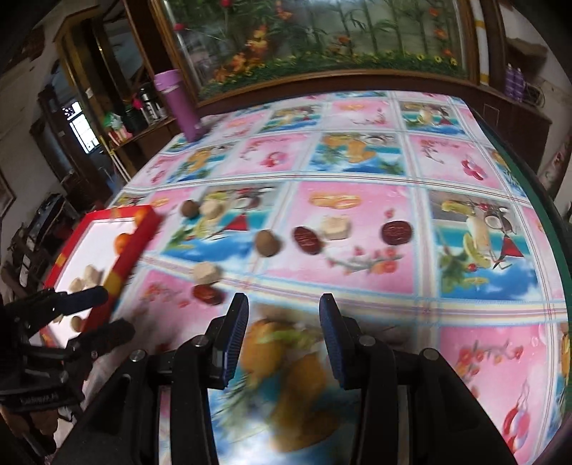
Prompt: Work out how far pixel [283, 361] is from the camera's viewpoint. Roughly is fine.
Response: 13 cm

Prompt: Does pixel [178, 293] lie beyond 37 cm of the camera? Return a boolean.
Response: False

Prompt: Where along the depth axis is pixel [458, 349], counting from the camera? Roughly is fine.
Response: 10 cm

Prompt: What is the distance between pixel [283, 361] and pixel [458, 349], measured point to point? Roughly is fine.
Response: 12 cm

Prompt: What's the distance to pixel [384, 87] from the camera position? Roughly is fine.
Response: 83 cm

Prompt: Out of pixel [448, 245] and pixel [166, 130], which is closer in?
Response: Pixel [448, 245]

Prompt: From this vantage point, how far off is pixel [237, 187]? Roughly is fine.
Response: 28 cm

